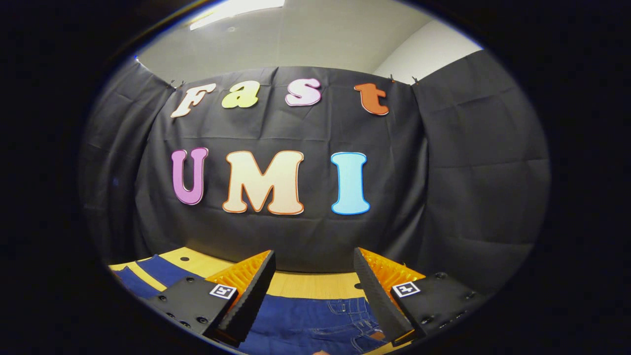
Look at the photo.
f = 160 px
Q: Give the 3D distance separating pixel (235, 180) and the black cloth wall at pixel (296, 236). Round it.
A: My estimate is 36 cm.
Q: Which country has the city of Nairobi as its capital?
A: Nairobi is the capital of Kenya.
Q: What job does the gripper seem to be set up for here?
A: Probably handling or folding denim clothing
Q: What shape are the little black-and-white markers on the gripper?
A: They are roughly square.
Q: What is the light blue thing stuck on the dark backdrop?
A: A letter I
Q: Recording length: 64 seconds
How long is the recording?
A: 64 seconds
